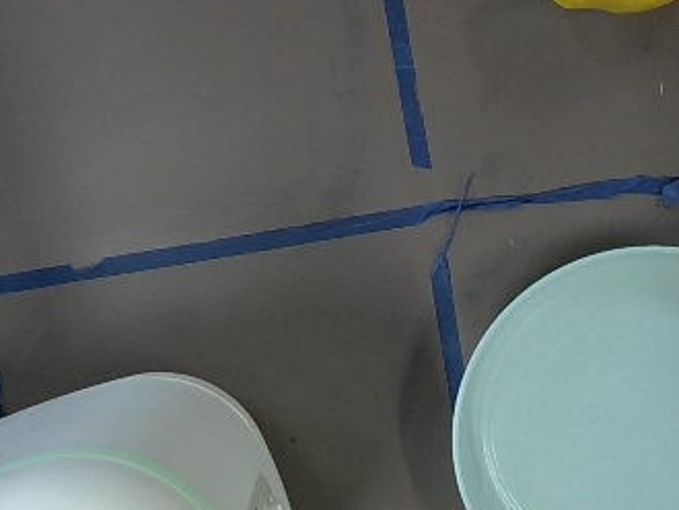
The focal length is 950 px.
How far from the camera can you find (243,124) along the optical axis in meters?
0.492

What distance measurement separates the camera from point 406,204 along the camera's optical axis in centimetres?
49.2

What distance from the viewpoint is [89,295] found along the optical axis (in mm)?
512

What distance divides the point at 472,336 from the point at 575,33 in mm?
166

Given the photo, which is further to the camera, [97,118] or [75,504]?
[97,118]

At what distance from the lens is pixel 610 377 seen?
0.490m

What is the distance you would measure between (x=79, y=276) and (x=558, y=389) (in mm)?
257

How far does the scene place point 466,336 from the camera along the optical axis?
19.75 inches

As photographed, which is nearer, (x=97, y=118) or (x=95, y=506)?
(x=95, y=506)

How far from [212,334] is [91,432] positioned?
5.06 inches

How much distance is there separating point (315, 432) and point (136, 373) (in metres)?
0.100

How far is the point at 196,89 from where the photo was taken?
490mm

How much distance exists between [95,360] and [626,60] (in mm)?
318

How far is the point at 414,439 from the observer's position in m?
0.513

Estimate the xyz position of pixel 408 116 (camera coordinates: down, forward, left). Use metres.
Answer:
(-0.071, 0.485, -0.035)

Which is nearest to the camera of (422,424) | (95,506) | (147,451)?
(95,506)

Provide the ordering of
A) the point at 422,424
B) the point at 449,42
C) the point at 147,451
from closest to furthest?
the point at 147,451 < the point at 449,42 < the point at 422,424

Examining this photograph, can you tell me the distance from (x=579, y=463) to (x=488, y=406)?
5.9cm

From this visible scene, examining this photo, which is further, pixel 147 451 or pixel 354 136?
pixel 354 136

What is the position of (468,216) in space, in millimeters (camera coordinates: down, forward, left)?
(-20, 491, -67)

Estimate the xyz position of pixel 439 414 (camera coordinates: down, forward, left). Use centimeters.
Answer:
(8.5, 51.0, -5.3)

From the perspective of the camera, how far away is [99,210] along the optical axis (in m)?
0.505

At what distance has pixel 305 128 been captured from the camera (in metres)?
0.489
